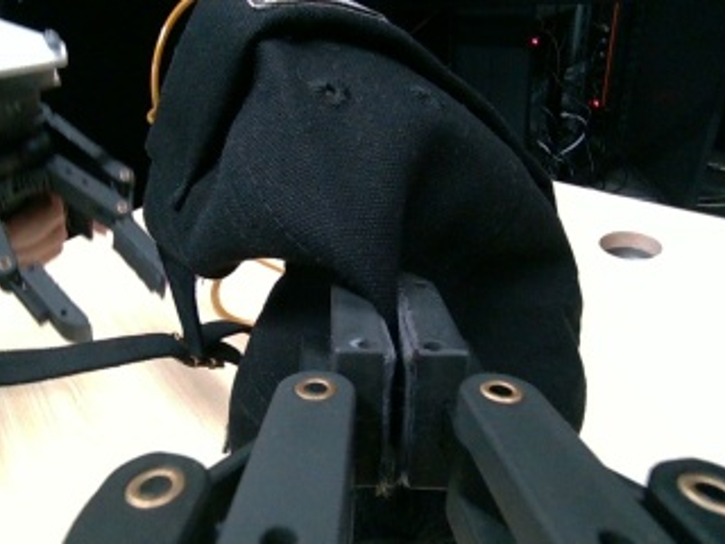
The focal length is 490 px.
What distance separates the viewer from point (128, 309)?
0.480 m

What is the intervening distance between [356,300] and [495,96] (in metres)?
1.526

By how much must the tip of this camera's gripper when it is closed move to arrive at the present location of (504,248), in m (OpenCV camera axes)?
(0.035, -0.013, 0.016)

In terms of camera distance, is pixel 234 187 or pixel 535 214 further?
pixel 535 214

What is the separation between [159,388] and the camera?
378mm

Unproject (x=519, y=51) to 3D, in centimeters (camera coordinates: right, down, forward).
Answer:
(42.6, -60.1, 136.4)

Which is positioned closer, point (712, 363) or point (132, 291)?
point (712, 363)

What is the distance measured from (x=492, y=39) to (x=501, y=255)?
1.451 m

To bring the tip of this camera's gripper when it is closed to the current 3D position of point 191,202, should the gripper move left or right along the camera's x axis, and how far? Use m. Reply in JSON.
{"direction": "left", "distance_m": 0.050}

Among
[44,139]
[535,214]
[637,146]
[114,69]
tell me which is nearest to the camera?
[535,214]

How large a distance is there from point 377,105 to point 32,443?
38.7 cm

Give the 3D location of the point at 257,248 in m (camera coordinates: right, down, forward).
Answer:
(-0.021, -0.005, 0.099)

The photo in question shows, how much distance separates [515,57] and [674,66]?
468 millimetres

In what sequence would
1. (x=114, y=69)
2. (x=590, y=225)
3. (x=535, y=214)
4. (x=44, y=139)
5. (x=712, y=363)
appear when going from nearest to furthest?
(x=535, y=214) < (x=44, y=139) < (x=712, y=363) < (x=590, y=225) < (x=114, y=69)

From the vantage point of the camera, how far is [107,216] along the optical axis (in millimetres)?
250

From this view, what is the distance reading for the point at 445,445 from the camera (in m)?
0.078

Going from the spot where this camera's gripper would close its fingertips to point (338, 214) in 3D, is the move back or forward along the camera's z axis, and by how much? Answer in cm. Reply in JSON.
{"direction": "back", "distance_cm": 2.1}

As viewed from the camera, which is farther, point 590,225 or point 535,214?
point 590,225

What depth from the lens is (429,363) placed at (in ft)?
0.247

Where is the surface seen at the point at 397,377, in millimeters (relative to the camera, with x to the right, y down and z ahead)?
(6, 18, 83)

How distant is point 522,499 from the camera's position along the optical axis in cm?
5.3

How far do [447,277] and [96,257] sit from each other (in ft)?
1.893

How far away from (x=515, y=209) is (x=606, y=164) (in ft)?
6.669

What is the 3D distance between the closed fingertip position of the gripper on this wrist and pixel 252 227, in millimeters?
33

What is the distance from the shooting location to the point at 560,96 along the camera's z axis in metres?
1.697

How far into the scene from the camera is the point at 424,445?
7.9cm

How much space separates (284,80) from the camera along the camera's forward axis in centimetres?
9.9
